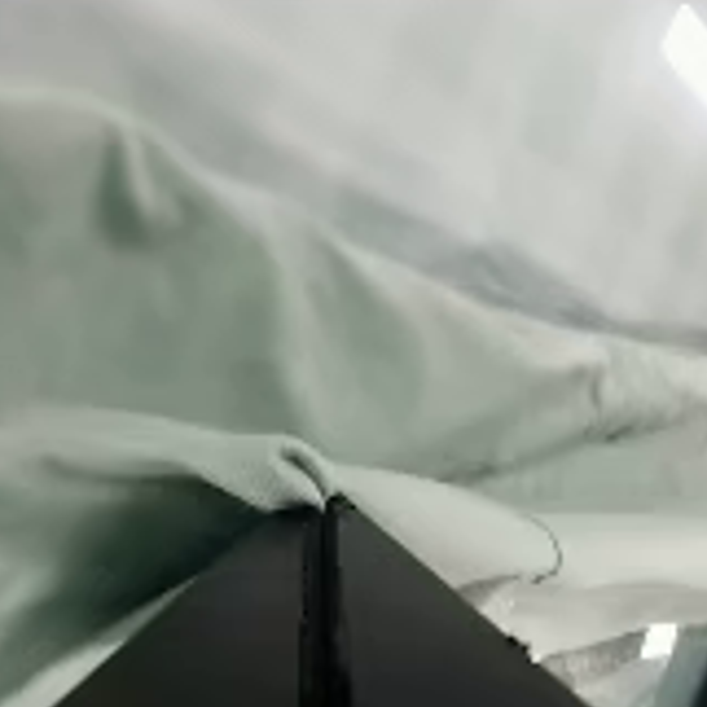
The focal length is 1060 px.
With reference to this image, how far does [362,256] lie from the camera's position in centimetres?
32.1

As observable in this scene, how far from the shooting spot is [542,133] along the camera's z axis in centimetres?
37.9

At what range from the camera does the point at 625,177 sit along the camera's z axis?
0.437 metres

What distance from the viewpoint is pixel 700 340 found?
555mm

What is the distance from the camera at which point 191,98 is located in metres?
0.259

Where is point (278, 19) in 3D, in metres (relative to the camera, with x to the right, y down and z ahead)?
(-0.019, -0.085, 0.271)

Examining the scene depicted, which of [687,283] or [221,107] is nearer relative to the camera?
[221,107]

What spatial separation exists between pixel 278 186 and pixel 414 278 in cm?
7.2

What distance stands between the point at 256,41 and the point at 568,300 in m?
0.209

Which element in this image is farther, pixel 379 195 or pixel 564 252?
pixel 564 252

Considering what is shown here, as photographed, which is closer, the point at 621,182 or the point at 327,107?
the point at 327,107

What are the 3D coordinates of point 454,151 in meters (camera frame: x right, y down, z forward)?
(0.033, -0.066, 0.345)

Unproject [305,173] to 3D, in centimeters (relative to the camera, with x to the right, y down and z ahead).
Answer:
(-1.4, -5.0, 29.6)

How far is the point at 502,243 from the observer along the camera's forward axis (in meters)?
0.384

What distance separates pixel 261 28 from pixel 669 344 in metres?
0.323

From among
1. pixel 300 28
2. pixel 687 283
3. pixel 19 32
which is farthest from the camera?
pixel 687 283

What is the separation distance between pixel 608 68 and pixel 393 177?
0.122 meters

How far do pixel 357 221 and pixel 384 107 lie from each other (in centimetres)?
3.4

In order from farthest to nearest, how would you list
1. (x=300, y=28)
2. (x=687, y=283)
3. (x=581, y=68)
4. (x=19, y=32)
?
(x=687, y=283)
(x=581, y=68)
(x=300, y=28)
(x=19, y=32)

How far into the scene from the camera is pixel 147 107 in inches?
9.80

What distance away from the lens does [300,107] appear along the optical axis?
0.942ft

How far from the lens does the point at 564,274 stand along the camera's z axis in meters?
0.425

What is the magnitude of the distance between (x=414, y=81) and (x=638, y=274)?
197mm
